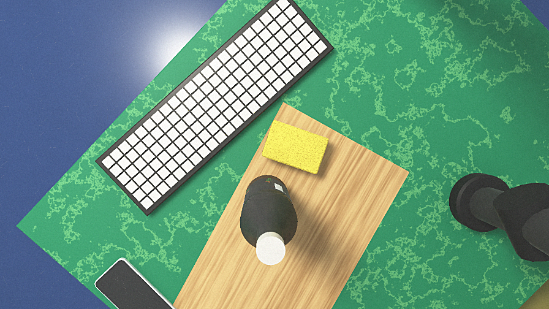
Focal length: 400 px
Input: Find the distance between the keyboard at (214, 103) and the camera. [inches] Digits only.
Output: 26.6
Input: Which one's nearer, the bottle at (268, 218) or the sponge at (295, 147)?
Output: bottle
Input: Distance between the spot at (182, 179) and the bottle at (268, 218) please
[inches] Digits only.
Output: 10.4
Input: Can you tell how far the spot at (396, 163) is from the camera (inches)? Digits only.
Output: 27.9
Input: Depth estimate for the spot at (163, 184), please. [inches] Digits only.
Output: 26.8
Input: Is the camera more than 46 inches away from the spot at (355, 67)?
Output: No
